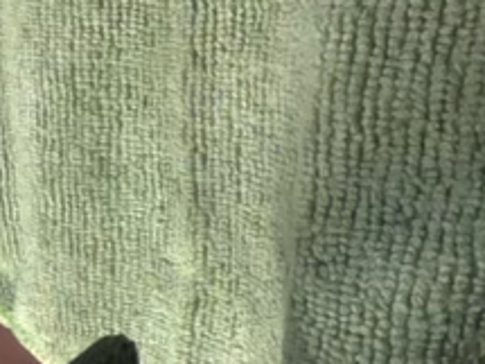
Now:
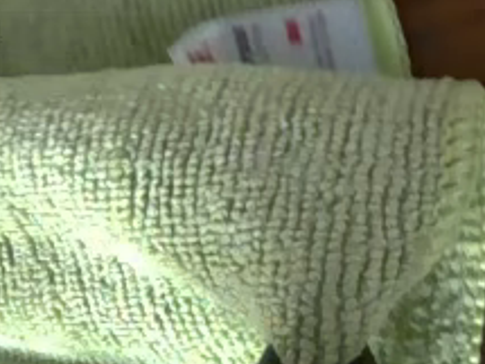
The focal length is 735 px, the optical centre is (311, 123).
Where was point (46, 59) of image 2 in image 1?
out of view
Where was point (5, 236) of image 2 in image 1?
out of view
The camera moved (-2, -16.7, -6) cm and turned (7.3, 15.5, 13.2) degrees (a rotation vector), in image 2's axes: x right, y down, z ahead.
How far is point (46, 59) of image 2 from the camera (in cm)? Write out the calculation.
Same point in image 1: out of view, so can't triangulate
Depth ≈ 14.0 cm
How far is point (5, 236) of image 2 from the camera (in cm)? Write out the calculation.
Same point in image 1: out of view, so can't triangulate
Depth ≈ 12.9 cm
